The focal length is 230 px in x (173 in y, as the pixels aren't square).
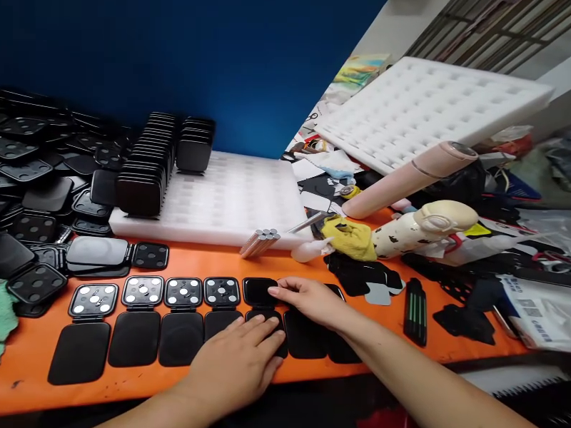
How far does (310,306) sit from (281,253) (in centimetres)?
15.8

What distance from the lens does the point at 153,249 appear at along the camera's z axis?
0.33m

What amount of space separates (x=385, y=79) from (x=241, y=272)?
762mm

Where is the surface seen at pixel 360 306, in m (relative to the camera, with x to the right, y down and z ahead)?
(0.126, 0.218, 0.442)

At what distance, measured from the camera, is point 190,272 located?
340 millimetres

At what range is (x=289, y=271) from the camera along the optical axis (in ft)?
1.38

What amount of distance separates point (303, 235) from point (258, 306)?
6.95 inches

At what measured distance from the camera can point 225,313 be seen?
0.32m

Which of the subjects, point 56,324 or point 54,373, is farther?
point 56,324

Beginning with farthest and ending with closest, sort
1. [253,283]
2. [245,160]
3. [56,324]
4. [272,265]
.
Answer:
[245,160]
[272,265]
[253,283]
[56,324]

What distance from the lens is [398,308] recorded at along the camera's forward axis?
0.47m

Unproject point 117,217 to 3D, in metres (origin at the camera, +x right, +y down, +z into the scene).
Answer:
(-0.255, 0.006, 0.292)

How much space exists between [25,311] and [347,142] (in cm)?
84.3

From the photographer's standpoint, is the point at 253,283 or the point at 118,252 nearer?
the point at 118,252

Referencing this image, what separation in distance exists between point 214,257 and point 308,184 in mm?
368

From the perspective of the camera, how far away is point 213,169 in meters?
0.46

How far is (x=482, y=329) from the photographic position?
1.727 feet

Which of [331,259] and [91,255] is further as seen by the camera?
[331,259]

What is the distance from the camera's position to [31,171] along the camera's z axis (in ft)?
0.82

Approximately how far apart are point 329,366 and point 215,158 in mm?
527

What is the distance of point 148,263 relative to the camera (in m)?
0.32

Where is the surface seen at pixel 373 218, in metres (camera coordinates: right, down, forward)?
(0.205, 0.018, 0.653)

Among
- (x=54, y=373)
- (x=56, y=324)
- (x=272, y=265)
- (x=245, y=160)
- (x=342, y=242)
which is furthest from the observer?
(x=245, y=160)
